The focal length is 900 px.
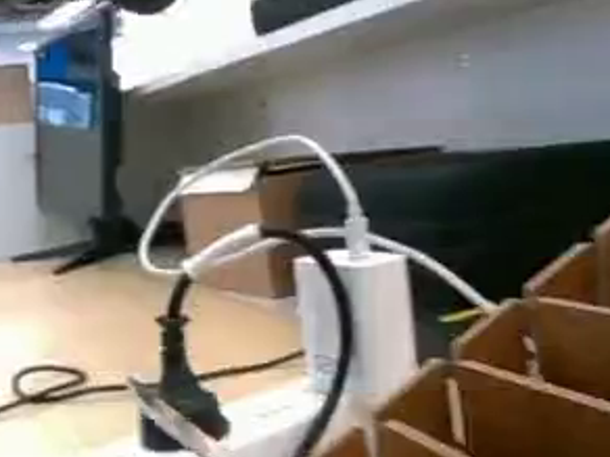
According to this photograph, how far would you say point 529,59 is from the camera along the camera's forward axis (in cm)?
79.5

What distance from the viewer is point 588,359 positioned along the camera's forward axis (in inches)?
8.13

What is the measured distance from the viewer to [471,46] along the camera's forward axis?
0.87 meters

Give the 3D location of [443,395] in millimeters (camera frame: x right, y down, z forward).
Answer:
(33, 40, 218)

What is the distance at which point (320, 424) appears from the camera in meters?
0.39

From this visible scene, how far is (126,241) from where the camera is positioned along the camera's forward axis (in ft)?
4.73

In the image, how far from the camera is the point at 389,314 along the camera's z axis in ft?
1.33

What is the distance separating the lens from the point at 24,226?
1.60 metres

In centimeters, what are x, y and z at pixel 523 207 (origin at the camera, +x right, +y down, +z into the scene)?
(15.7, -1.6, 65.1)

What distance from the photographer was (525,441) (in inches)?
7.65

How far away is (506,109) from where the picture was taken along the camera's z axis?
835 mm

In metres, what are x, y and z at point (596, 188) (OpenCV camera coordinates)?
(0.213, -0.030, 0.661)
